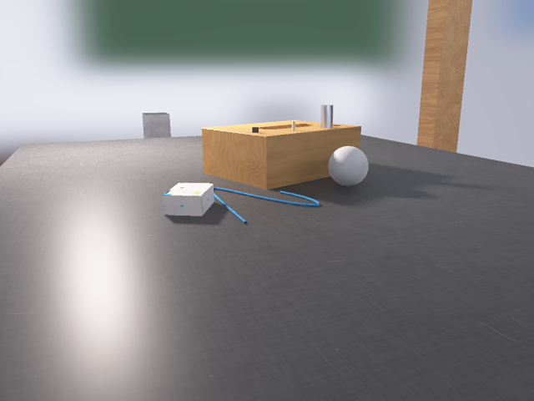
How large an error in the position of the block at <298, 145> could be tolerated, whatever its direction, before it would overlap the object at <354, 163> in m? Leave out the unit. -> 0.031
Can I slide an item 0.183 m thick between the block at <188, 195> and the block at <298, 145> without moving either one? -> No
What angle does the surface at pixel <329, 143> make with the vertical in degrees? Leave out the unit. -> 0
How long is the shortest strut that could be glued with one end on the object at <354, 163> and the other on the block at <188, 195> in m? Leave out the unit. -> 0.175
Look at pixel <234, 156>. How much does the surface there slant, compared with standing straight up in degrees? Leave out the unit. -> 0
